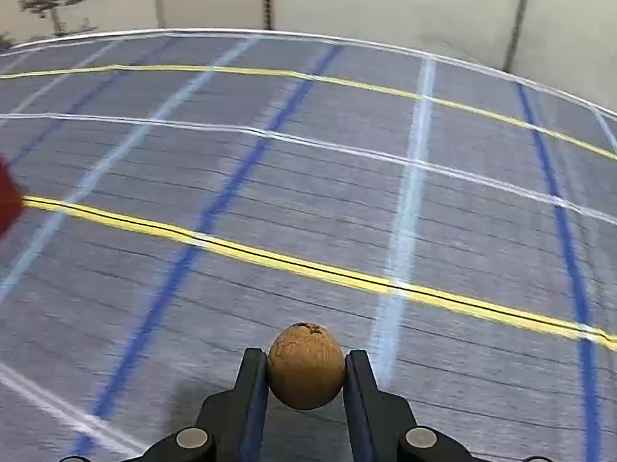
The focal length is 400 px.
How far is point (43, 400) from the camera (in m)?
0.144
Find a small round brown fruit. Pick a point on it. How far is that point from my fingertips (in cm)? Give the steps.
Where the fingertips would meet: pixel (306, 369), depth ~ 12.9 cm
Small round brown fruit: pixel (304, 358), depth ~ 10.8 cm
Ahead = object depth - fingertip depth = 10.8 - 12.9 = -2.1 cm
Right of the fingertips ~ -0.1 cm
Down from the fingertips ~ -0.9 cm
Straight-line distance = sqrt(ahead**2 + right**2 + down**2) = sqrt((-2.1)**2 + (-0.1)**2 + (-0.9)**2) = 2.3 cm
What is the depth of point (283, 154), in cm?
25.8
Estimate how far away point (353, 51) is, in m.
0.396
